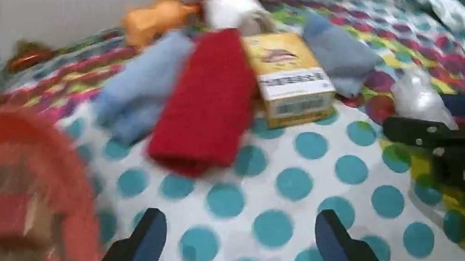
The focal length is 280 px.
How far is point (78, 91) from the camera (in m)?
0.25
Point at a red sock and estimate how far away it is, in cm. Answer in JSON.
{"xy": [204, 119], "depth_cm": 16.2}
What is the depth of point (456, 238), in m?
0.14
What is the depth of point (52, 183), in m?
0.19
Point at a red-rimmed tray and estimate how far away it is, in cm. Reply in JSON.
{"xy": [43, 141], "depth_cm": 19.6}
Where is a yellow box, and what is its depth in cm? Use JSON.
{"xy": [296, 90], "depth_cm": 19.1}
